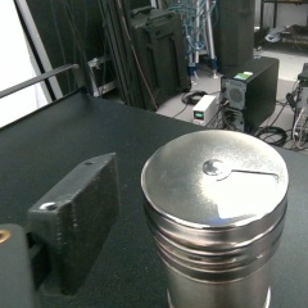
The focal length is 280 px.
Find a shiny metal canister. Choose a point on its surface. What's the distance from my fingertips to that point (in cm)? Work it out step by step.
Where the fingertips would meet: at (218, 169), depth: about 11.2 cm
Shiny metal canister: at (214, 212), depth: about 6.6 cm
Ahead = object depth - fingertip depth = 6.6 - 11.2 = -4.6 cm
Right of the fingertips: about -0.4 cm
Down from the fingertips: about 0.7 cm
Straight-line distance = sqrt(ahead^2 + right^2 + down^2) = sqrt((-4.6)^2 + (-0.4)^2 + 0.7^2) = 4.7 cm
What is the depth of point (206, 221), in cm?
6.4
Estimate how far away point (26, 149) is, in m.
0.235
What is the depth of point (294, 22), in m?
2.815
